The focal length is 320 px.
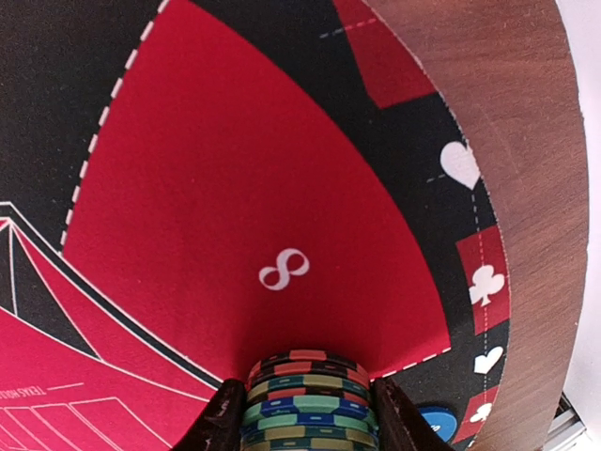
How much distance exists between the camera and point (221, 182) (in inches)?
2.86

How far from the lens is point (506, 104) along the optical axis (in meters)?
0.073

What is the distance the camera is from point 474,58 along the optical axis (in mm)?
68

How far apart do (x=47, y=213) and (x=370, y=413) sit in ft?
0.352

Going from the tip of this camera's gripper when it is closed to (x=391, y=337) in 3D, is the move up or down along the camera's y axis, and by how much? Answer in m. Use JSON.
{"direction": "up", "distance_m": 0.018}

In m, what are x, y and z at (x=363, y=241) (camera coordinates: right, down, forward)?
(0.015, 0.005, 0.081)

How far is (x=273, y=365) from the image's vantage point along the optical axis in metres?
0.084

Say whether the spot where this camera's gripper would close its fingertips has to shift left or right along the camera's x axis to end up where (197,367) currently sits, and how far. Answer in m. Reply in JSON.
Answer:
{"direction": "left", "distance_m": 0.037}

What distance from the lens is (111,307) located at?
0.083 metres

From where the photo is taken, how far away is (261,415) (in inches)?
2.82

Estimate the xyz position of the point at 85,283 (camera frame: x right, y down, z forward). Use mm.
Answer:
(-66, 18, 80)

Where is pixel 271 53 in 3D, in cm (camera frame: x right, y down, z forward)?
(-0.7, -3.7, 6.3)

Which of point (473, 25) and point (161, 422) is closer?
point (473, 25)

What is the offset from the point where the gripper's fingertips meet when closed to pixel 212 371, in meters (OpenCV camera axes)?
(-0.032, -0.006, 0.002)

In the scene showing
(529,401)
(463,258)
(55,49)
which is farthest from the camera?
(529,401)

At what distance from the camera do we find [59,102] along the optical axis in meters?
0.061

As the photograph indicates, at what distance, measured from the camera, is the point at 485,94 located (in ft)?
0.234

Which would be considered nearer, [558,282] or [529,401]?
[558,282]

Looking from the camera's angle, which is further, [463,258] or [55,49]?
[463,258]

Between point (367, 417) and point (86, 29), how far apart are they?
12.3cm

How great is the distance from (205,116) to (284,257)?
0.040 m

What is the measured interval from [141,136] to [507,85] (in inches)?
3.81

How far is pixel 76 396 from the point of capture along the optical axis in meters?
0.099

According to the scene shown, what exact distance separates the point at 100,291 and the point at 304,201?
0.218ft

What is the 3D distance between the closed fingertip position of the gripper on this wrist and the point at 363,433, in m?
0.027

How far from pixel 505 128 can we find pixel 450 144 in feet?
0.069

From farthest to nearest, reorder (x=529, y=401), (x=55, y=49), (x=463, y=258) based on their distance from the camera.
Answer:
(x=529, y=401) → (x=463, y=258) → (x=55, y=49)
